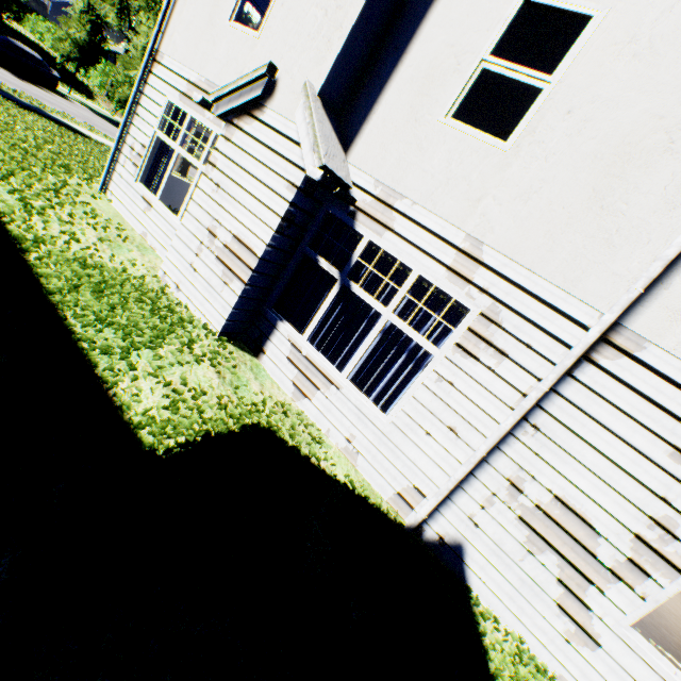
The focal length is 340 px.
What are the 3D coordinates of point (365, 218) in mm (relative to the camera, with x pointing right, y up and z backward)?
(365, 1776, -4965)

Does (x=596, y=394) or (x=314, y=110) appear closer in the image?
(x=596, y=394)

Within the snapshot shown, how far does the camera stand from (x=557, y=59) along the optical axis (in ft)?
36.9

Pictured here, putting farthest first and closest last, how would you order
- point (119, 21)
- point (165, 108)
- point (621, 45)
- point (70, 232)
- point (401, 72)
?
1. point (119, 21)
2. point (165, 108)
3. point (70, 232)
4. point (401, 72)
5. point (621, 45)

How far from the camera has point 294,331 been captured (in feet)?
18.5

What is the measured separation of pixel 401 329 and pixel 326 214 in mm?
2258

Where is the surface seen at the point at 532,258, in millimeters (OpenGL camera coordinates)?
(2213, 950, -3924)

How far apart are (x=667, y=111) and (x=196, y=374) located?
19.4 feet

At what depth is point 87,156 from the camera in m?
11.7

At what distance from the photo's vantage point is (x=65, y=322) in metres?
3.82

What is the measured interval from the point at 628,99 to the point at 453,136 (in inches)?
68.7

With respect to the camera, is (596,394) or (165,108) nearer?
(596,394)

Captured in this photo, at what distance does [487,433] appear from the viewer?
414 cm

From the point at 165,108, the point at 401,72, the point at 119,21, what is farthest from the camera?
the point at 119,21

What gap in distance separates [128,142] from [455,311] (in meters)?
8.49

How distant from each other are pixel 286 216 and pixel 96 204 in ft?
17.9

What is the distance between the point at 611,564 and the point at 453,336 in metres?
2.87

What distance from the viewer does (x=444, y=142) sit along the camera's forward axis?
4.42m

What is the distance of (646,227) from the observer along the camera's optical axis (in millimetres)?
3438

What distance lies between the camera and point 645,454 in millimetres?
3428

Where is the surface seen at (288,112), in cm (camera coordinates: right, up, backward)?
(-74, 329, -491)

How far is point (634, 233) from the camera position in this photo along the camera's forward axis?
348 centimetres

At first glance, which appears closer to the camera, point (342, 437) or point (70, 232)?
point (342, 437)
